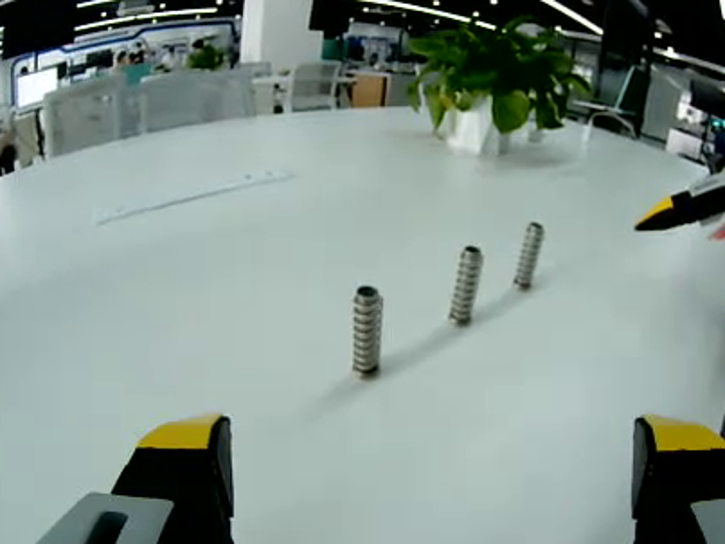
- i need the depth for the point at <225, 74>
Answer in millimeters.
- 1000 millimeters.
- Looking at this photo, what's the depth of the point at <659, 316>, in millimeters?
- 260 millimeters.
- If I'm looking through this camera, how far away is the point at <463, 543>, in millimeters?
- 129 millimeters.
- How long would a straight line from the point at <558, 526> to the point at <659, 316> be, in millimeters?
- 231 millimeters.
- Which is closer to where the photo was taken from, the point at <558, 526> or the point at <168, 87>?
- The point at <558, 526>.
